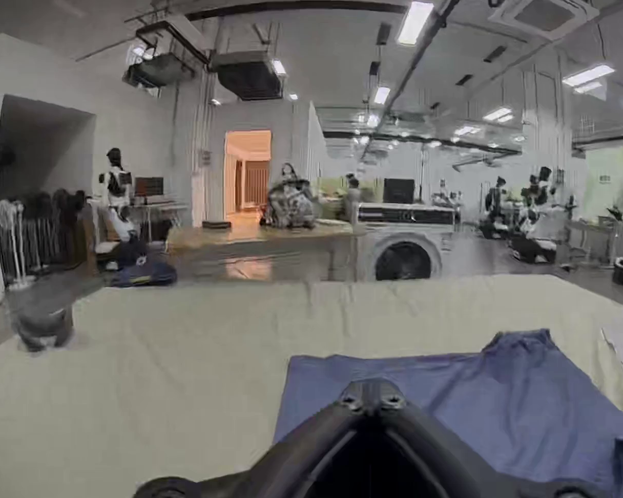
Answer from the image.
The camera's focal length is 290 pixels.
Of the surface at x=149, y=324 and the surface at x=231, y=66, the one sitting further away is the surface at x=231, y=66.
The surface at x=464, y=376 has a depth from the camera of 48 cm.
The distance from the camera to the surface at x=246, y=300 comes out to 93 cm.
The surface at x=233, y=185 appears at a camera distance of 673 cm.
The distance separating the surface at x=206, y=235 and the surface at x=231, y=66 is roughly 492 cm.
